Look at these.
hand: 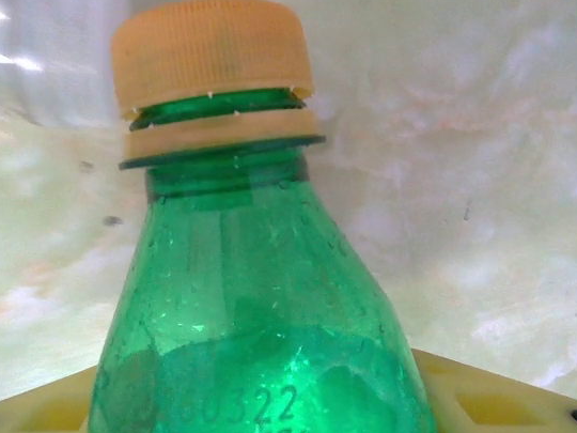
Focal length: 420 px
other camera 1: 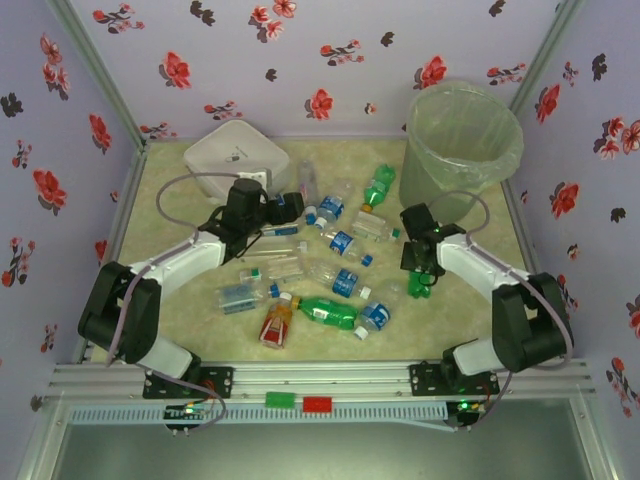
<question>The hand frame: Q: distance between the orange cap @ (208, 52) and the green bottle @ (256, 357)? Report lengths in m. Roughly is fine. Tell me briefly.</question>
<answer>0.04 m or so.</answer>
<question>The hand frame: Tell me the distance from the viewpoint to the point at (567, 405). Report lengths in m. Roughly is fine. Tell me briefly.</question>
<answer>That's 0.07 m.</answer>
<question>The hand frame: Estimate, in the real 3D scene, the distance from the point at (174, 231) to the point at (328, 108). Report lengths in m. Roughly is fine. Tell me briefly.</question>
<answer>My estimate is 0.08 m.</answer>
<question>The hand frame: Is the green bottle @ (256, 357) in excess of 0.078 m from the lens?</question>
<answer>no</answer>
